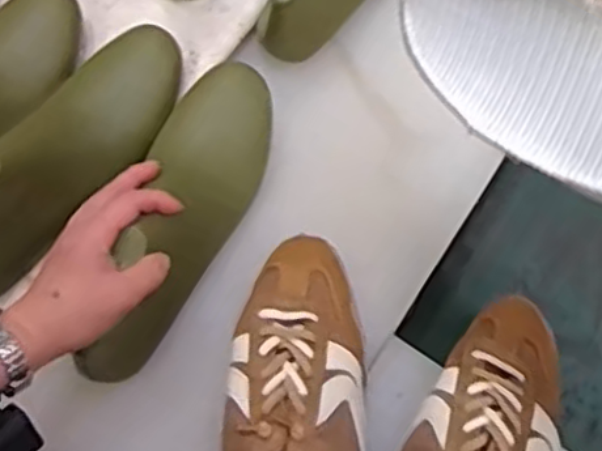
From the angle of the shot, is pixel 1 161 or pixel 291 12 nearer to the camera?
pixel 1 161

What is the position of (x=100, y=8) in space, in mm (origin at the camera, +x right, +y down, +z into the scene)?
(-170, -184, 695)

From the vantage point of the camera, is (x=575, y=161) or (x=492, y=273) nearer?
(x=575, y=161)

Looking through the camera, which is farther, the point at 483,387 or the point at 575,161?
the point at 483,387

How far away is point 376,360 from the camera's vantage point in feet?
2.02

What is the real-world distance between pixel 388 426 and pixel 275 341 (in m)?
0.11

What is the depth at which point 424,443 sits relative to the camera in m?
0.54

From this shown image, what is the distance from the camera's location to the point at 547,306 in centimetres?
68.1

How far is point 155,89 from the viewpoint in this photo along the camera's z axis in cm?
65.6

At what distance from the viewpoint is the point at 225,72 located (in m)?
0.64

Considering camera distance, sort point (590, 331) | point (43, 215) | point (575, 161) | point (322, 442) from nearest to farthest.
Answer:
point (575, 161) < point (322, 442) < point (43, 215) < point (590, 331)

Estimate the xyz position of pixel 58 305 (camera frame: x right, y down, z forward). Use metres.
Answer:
(-0.146, 0.048, 0.504)

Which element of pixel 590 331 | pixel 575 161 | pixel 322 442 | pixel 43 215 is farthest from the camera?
pixel 590 331

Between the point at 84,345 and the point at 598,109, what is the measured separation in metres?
0.33

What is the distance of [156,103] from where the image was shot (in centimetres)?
65.6

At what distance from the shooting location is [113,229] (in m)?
0.53

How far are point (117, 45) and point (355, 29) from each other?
0.20m

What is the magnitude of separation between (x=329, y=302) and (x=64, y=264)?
0.19 meters

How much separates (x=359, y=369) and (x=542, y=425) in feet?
0.41

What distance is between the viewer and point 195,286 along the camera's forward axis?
624mm

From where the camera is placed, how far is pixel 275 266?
60.0cm

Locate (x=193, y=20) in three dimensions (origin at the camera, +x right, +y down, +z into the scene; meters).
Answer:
(-0.091, -0.174, 0.695)

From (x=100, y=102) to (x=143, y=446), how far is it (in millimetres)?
255
